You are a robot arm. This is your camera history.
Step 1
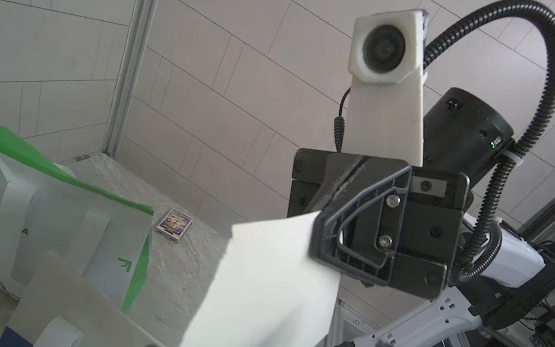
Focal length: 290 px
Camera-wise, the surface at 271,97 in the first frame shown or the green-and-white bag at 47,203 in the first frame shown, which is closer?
The green-and-white bag at 47,203 in the first frame shown
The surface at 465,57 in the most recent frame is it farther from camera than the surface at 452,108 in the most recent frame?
Yes
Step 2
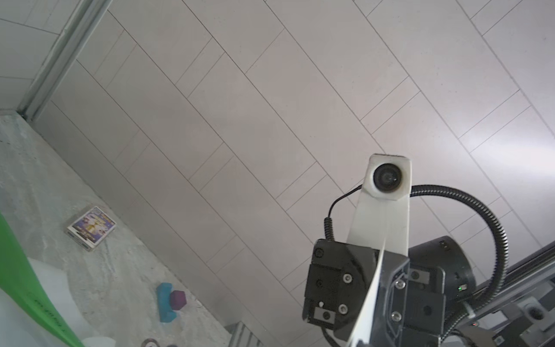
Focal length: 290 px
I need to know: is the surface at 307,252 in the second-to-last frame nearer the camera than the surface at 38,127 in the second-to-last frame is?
Yes
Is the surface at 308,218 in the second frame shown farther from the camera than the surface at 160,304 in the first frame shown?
Yes
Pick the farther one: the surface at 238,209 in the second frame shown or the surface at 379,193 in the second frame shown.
The surface at 238,209 in the second frame shown
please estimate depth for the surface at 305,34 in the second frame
587 millimeters
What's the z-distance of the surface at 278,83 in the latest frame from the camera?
613 millimeters
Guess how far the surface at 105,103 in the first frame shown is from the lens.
761 millimeters
